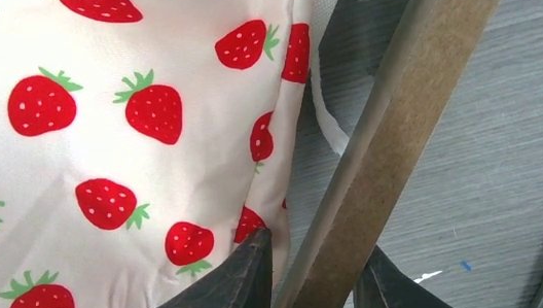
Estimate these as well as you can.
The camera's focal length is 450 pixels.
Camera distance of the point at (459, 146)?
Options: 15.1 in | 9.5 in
9.5 in

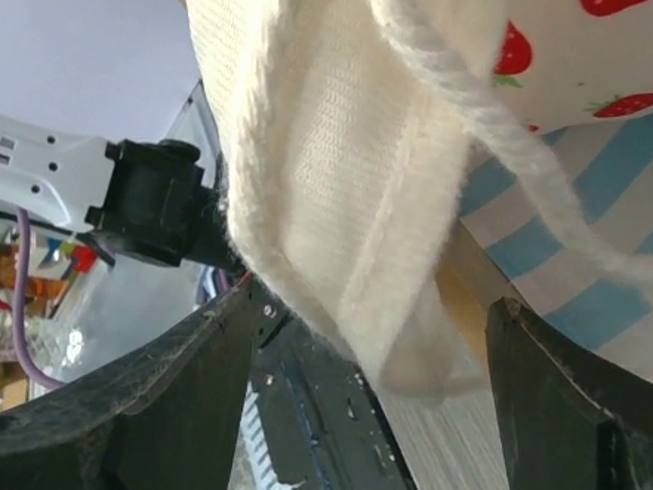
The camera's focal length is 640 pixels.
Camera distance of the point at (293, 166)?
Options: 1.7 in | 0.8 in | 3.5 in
3.5 in

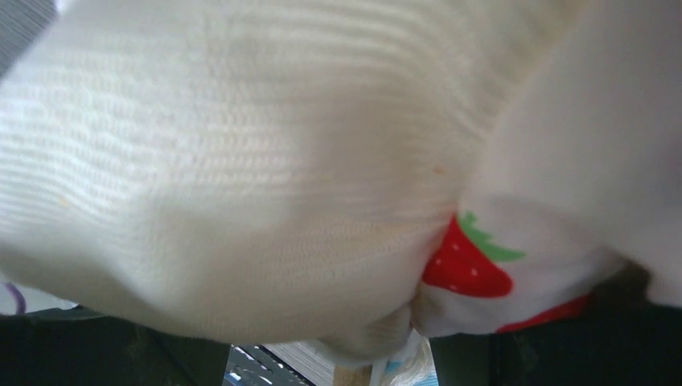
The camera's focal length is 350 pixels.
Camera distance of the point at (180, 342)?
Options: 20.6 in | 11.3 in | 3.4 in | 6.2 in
3.4 in

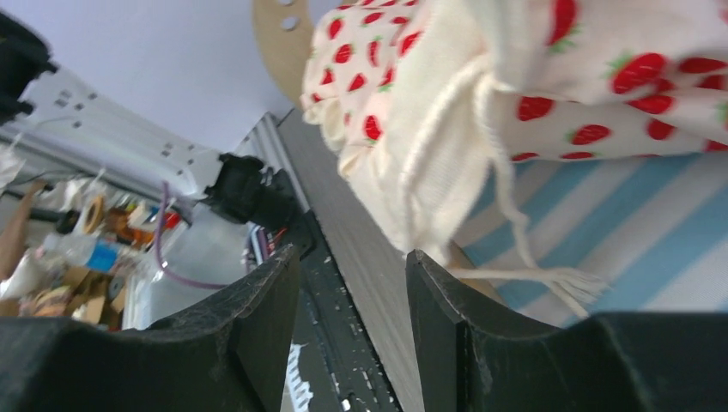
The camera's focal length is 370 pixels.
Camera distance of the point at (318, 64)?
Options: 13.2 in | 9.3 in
13.2 in

